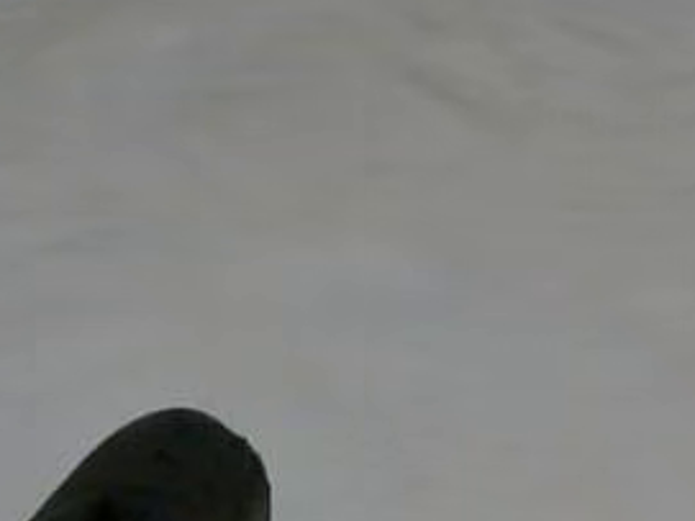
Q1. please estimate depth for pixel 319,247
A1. 0.479 m

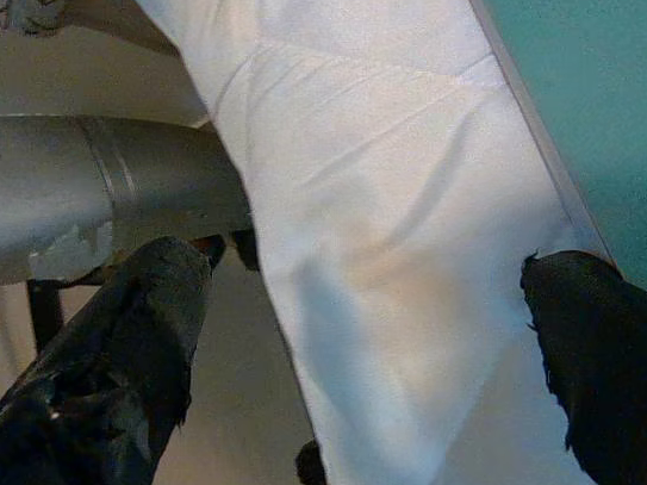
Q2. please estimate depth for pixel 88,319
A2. 0.071 m

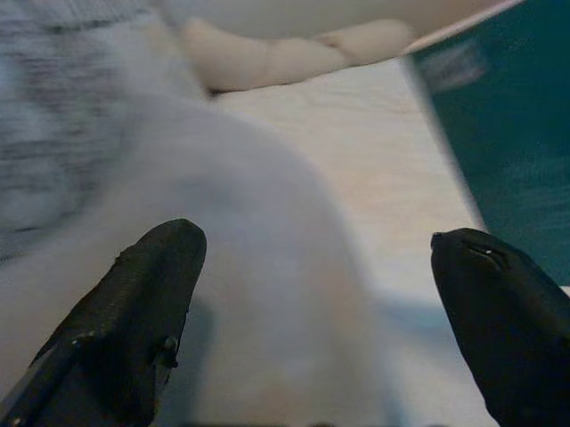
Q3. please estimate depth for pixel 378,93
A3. 0.901 m

